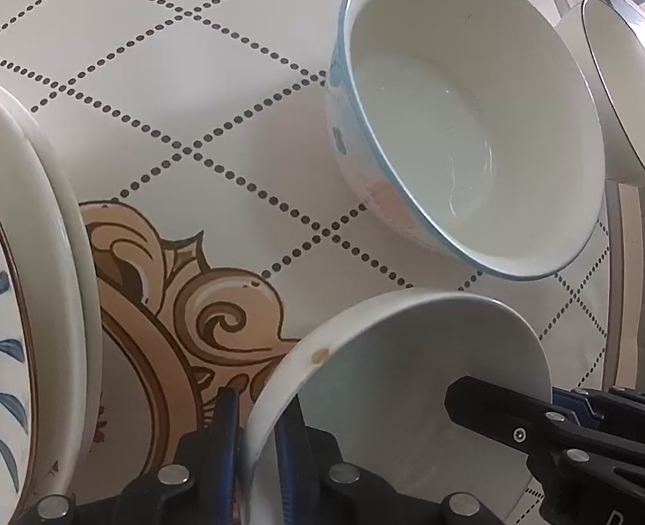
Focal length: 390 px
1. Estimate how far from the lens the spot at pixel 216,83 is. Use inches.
5.5 inches
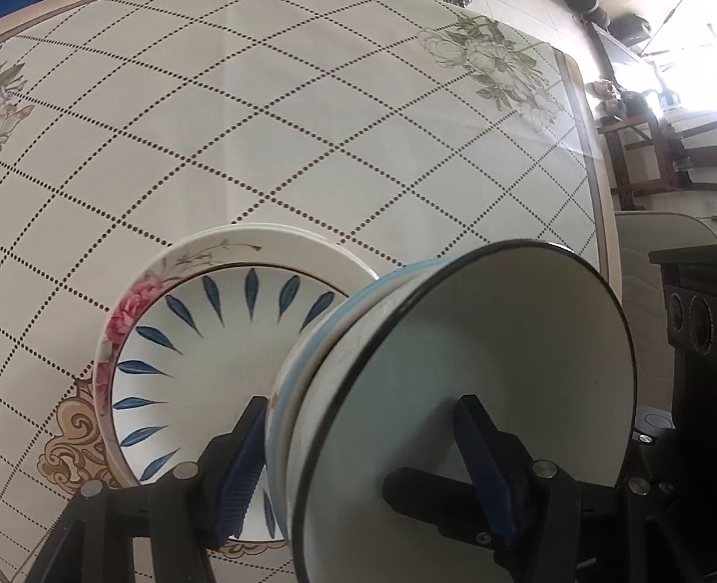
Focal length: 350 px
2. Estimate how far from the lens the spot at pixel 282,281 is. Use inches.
7.3 inches
